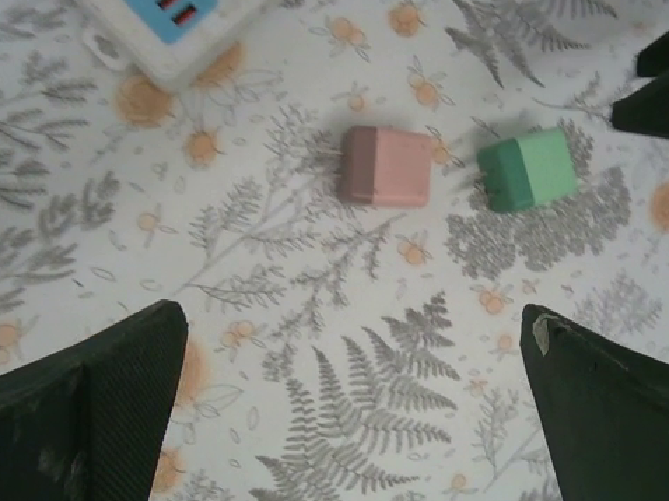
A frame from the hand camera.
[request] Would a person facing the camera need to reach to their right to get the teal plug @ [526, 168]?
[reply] No
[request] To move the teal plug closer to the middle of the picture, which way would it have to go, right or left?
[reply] Left
